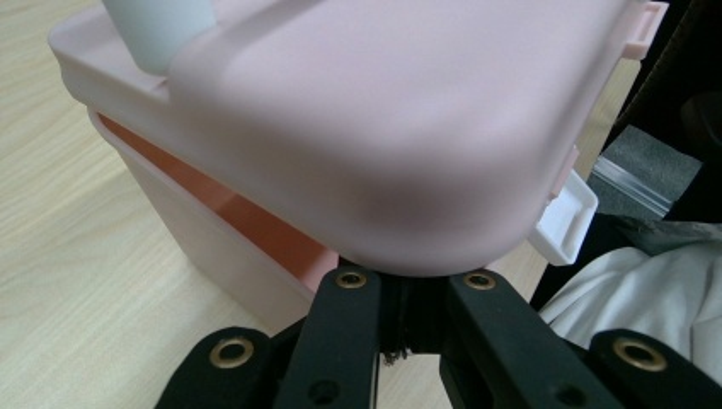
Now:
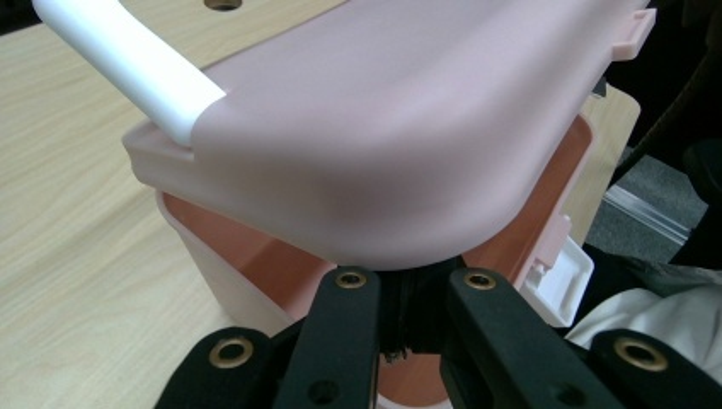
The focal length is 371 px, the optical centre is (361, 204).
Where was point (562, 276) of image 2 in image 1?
[565, 213]
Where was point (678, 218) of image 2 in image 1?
[662, 191]
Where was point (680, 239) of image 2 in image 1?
[663, 211]
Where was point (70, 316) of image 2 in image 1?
[14, 264]
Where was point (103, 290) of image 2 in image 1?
[52, 237]
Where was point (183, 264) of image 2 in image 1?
[145, 212]
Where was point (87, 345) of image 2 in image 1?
[33, 295]
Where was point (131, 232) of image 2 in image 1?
[87, 176]
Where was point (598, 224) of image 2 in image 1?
hidden
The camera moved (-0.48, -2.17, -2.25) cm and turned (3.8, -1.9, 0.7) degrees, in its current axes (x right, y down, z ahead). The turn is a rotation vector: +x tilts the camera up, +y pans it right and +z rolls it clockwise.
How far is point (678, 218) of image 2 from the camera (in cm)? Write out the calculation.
In image 1: (662, 191)
Lens distortion: small
Corrected for the turn = (662, 191) rotated by (-3.8, 1.9, -0.7) degrees = (683, 212)
Shift in y = 212 − 218 = -6 px, too small to triangulate
Depth ≈ 119.6 cm
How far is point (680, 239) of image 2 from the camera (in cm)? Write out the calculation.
In image 1: (663, 211)
Lens distortion: small
Corrected for the turn = (663, 211) rotated by (-3.8, 1.9, -0.7) degrees = (685, 232)
Shift in y = 232 − 239 = -7 px, too small to triangulate
Depth ≈ 117.0 cm
